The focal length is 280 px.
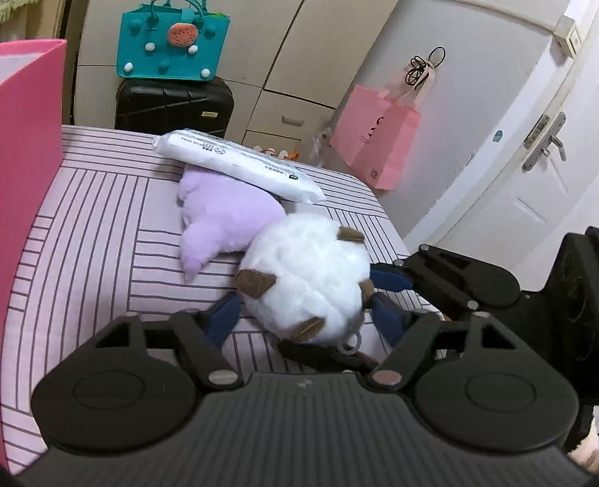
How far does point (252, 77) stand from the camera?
2.992 ft

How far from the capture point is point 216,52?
650mm

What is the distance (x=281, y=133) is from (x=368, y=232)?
96.4cm

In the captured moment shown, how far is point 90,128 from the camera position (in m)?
0.223

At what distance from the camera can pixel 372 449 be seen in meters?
0.037

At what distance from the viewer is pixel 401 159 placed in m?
0.786

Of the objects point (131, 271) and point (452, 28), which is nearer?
point (131, 271)

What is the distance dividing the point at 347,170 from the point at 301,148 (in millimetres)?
289

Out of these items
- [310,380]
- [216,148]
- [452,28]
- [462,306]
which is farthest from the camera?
[452,28]

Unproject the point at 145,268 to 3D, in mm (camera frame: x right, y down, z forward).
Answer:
(-105, 25, 165)

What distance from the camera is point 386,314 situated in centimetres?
12.1

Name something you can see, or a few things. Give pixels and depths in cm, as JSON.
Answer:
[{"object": "pink paper bag", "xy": [378, 139], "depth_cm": 81.6}, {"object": "teal bag", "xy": [172, 41], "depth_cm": 54.4}, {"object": "purple plush", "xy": [225, 217], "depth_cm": 17.1}, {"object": "black suitcase", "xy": [172, 109], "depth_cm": 67.7}, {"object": "white wipes pack", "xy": [240, 165], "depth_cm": 20.5}, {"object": "white door", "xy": [524, 180], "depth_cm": 66.6}]

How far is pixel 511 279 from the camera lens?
15.2 centimetres

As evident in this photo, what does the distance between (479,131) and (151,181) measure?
0.724 metres

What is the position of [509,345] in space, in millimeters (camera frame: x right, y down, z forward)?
(64, 36, 64)

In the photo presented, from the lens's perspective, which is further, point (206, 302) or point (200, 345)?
point (206, 302)

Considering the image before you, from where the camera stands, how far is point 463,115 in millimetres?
624

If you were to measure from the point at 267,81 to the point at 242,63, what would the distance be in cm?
13.0
